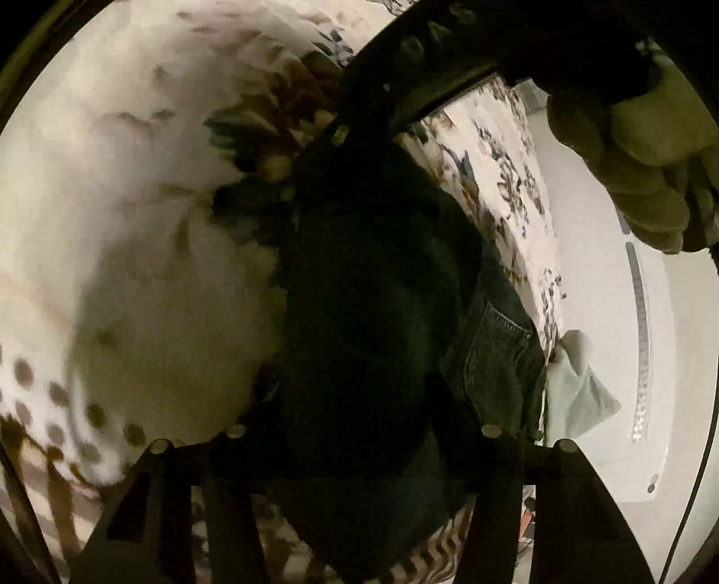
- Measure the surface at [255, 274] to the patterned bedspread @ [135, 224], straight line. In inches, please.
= 2.6
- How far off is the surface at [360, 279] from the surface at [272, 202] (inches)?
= 2.6
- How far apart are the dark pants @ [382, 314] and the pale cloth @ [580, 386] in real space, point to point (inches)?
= 25.9
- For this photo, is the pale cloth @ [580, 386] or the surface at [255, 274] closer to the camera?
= surface at [255, 274]
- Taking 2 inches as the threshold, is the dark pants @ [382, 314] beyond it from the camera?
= yes
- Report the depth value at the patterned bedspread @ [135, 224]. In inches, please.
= 3.3
